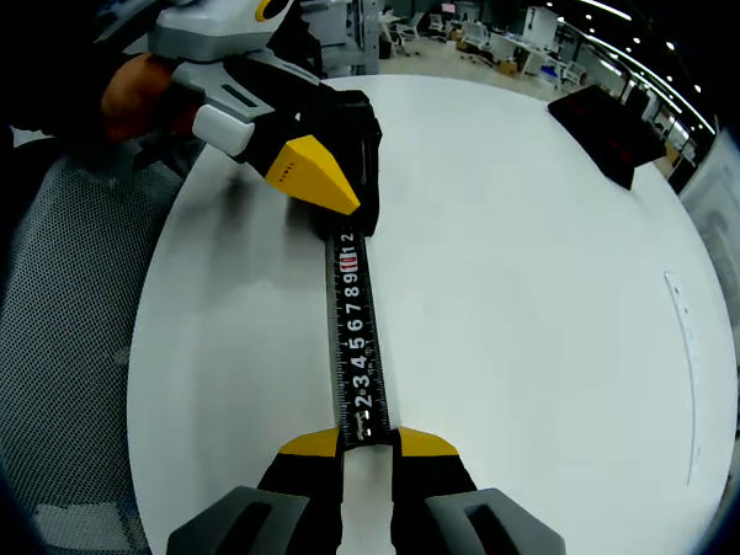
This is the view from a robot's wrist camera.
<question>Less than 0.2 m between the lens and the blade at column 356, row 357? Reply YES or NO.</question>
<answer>YES</answer>
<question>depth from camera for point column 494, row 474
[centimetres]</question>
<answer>10.1</answer>
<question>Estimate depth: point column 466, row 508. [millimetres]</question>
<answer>42</answer>
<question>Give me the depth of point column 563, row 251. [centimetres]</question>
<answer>16.6</answer>
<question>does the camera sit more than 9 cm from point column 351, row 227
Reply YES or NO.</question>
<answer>YES</answer>
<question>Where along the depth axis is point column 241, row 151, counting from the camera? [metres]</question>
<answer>0.118</answer>
